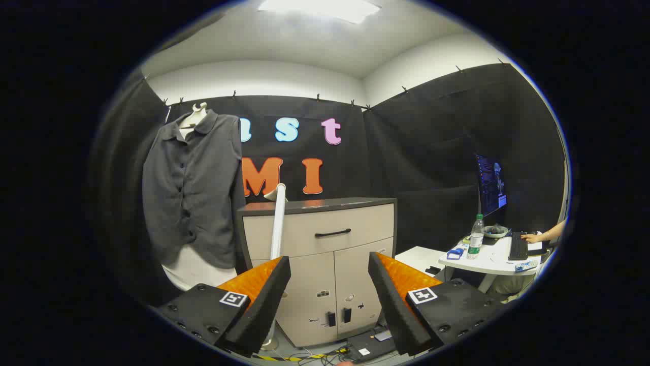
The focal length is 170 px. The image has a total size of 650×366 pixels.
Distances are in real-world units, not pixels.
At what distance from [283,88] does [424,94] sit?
1784 millimetres

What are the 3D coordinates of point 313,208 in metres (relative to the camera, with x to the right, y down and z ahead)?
(-0.049, 0.065, 0.508)

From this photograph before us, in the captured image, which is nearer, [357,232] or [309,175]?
[357,232]

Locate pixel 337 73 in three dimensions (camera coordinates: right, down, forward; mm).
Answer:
(143, -2340, 2235)

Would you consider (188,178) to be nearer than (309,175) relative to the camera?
Yes

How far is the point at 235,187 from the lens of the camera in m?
0.547

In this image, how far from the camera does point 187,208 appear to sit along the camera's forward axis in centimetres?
42.0

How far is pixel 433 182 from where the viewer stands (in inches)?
43.73

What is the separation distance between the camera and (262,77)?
1.694 meters

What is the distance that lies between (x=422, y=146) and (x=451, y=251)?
0.953 meters

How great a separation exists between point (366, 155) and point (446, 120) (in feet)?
2.877

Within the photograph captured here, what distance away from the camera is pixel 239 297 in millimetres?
63

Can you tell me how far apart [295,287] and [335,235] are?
0.854 ft

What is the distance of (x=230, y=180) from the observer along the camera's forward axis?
0.503 m

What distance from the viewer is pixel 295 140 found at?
53.18 inches

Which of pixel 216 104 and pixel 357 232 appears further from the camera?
pixel 216 104

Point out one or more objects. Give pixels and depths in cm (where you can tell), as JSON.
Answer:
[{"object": "black box", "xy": [368, 346]}, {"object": "dark grey button-up shirt", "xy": [195, 193], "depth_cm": 44.5}, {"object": "white garment steamer", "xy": [278, 218], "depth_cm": 42.7}, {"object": "white table", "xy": [489, 257]}, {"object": "white mannequin torso", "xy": [195, 115]}, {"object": "beige cabinet", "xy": [325, 254], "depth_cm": 51.9}]

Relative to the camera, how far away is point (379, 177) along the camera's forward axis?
1544mm
